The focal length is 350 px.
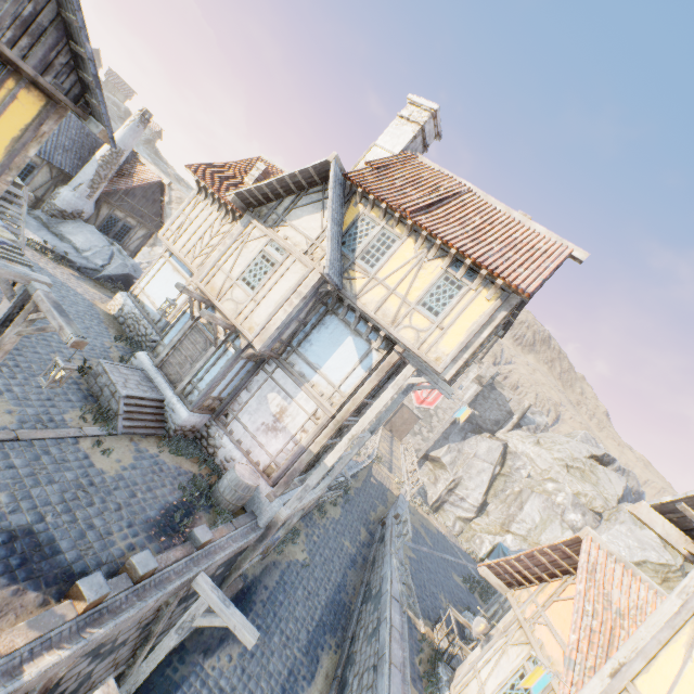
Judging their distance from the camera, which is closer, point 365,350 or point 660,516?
point 660,516

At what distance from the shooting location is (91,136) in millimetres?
18703

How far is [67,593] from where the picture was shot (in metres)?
5.48

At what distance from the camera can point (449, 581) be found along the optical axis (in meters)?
17.5

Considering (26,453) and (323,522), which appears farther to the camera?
(323,522)

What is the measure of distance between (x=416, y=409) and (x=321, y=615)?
32589 mm

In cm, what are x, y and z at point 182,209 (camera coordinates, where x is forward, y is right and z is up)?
(1488, -704, 588)

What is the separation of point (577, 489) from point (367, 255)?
40.3m

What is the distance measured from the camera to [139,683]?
735 centimetres

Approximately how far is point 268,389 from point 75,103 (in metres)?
8.50

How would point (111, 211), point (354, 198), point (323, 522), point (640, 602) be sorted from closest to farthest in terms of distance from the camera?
1. point (640, 602)
2. point (354, 198)
3. point (323, 522)
4. point (111, 211)

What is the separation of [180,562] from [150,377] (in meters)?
6.13

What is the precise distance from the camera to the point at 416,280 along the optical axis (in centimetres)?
1023

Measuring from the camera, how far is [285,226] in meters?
11.6

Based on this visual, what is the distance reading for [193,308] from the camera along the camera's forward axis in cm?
1144

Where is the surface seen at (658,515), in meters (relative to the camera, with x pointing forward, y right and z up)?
(5.31, 4.77, -2.58)

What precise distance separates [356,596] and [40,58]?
62.8 feet

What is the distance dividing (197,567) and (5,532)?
3544 mm

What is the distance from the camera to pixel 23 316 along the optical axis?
6.49m

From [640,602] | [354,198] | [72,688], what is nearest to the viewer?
[72,688]

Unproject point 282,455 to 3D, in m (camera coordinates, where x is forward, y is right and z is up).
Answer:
(10.91, -2.03, -3.43)

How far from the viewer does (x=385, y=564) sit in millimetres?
14633

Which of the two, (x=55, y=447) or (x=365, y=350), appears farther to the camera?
(x=365, y=350)
